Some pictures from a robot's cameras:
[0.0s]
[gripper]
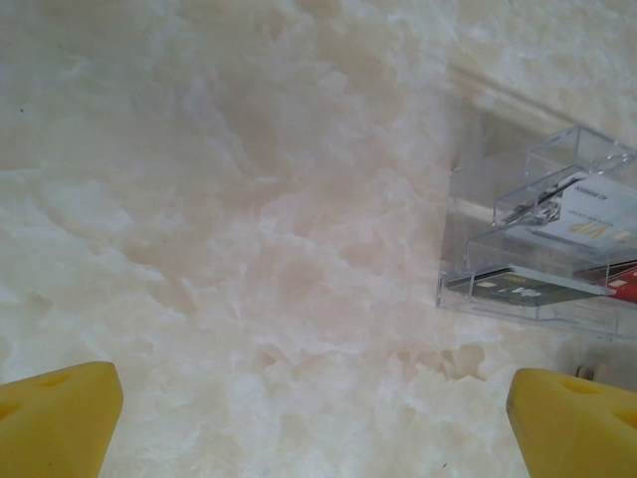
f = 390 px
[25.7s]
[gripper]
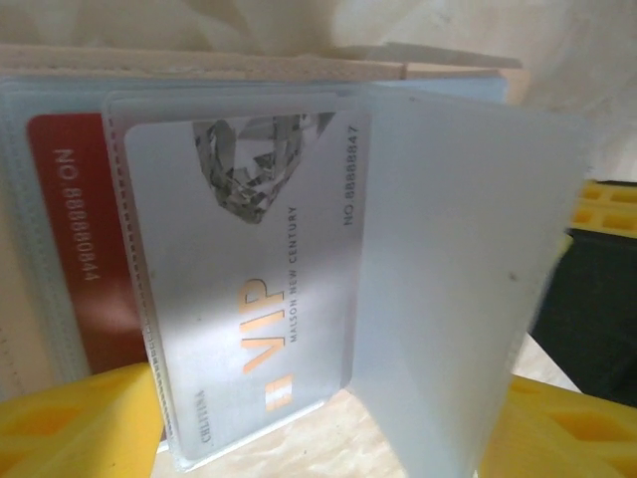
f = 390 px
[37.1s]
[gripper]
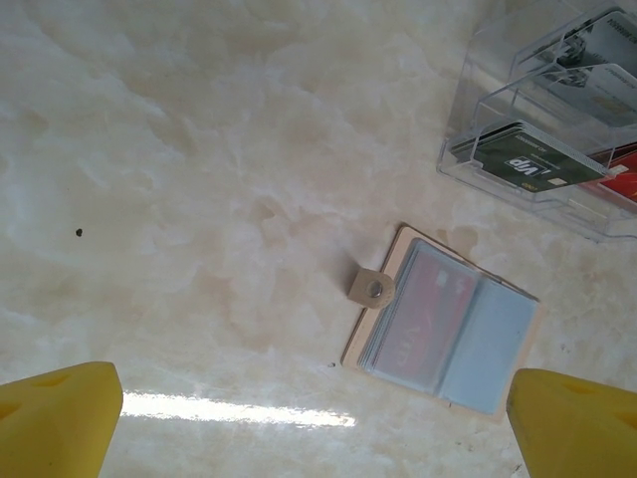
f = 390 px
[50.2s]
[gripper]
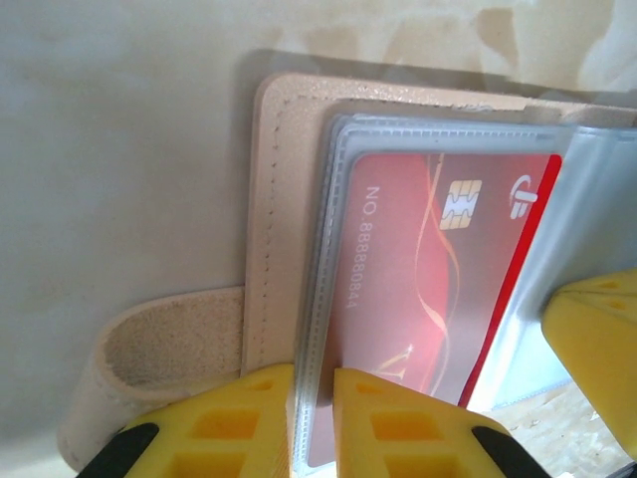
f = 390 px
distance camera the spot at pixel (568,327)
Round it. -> 4 in
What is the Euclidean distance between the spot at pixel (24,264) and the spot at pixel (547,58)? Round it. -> 4 in
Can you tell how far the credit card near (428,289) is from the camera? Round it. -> 4 in
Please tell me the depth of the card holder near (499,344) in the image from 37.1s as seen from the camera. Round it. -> 12 in
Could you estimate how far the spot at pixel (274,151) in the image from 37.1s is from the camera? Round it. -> 9 in
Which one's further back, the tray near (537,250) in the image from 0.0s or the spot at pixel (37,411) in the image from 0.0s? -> The tray near (537,250) in the image from 0.0s
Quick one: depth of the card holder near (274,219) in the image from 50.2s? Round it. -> 3 in
